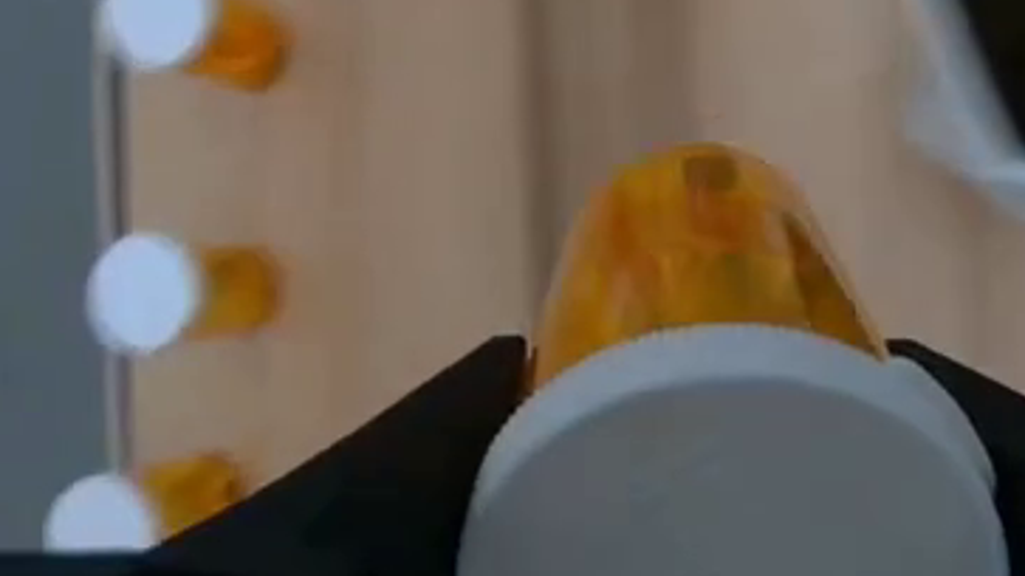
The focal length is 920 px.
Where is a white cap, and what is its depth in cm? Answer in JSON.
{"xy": [732, 546], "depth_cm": 7.1}
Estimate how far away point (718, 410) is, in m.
0.068
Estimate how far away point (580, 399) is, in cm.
6.9
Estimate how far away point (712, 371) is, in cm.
6.7
